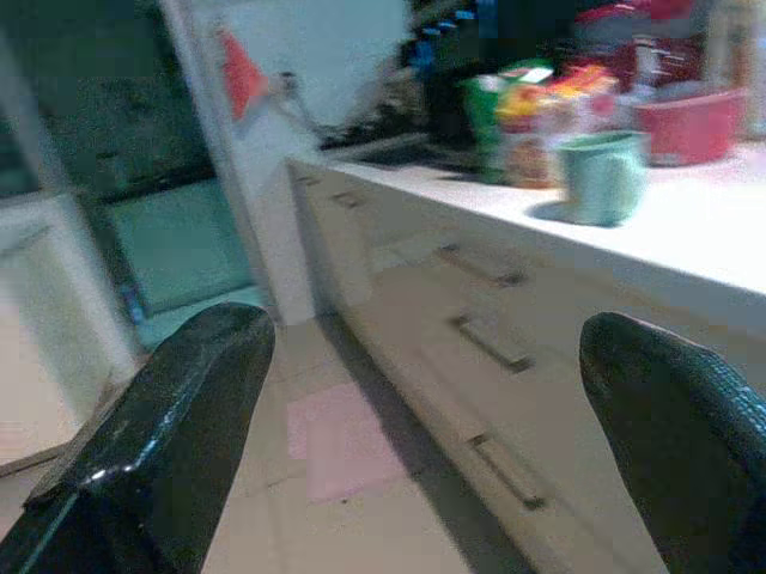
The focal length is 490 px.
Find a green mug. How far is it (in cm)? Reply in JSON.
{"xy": [602, 164], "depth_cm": 44.3}
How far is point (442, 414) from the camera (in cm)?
104.5
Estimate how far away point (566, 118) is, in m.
0.610
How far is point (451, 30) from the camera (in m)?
0.845
